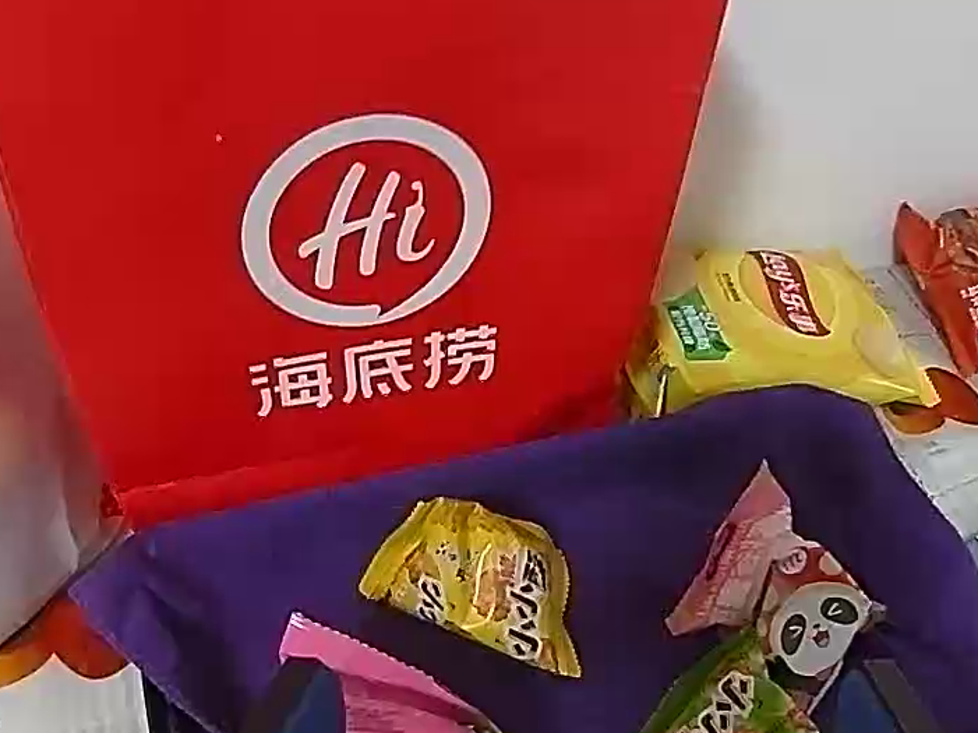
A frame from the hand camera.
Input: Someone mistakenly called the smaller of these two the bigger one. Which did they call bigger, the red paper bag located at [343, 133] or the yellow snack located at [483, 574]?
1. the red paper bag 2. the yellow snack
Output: 2
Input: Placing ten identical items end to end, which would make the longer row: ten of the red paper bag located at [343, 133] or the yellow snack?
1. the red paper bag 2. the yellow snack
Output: 1
